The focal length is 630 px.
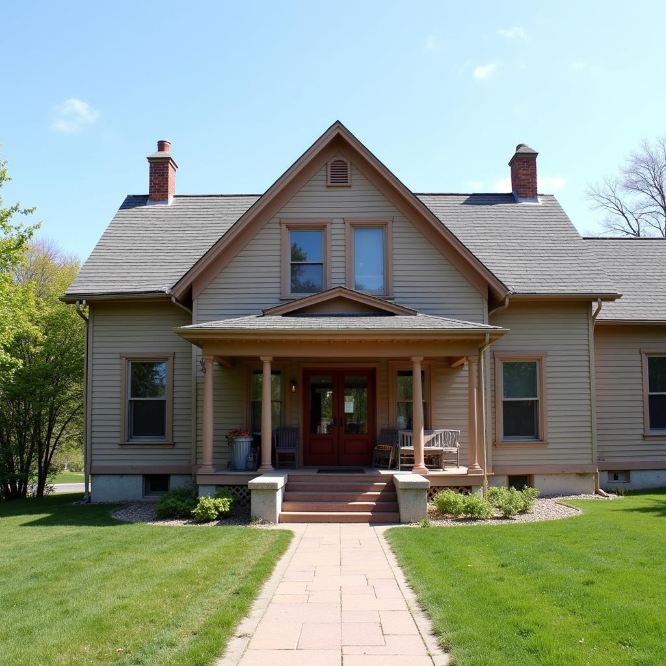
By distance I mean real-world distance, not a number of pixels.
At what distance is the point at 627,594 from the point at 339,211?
10035mm

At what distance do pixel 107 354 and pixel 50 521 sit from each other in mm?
4249

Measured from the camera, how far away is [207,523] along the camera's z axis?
1098cm

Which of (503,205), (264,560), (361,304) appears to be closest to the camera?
(264,560)

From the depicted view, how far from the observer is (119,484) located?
46.8ft

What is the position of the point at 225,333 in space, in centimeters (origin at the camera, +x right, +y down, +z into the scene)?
(-199, 2, 1158)

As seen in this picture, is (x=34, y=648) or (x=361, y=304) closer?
(x=34, y=648)

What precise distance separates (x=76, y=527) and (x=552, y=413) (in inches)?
397

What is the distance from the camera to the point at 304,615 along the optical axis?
575 centimetres

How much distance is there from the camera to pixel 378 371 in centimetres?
1396

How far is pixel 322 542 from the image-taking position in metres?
9.17

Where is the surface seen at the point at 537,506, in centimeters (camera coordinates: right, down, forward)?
(402, 341, 1229)

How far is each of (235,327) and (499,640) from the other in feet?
26.6

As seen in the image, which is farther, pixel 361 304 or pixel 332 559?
pixel 361 304

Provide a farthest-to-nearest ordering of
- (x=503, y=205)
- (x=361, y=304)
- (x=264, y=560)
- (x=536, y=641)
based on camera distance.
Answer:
(x=503, y=205)
(x=361, y=304)
(x=264, y=560)
(x=536, y=641)

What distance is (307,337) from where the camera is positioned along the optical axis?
11.8 metres

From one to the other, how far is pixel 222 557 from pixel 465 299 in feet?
27.1

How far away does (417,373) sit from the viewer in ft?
39.4

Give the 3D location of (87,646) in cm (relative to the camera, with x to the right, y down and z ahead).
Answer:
(-191, 244, 487)

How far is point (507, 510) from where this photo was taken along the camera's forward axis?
10992 mm

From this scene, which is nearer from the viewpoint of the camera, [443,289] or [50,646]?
[50,646]

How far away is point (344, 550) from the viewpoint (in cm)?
862

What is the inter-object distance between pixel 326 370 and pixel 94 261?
6.22m
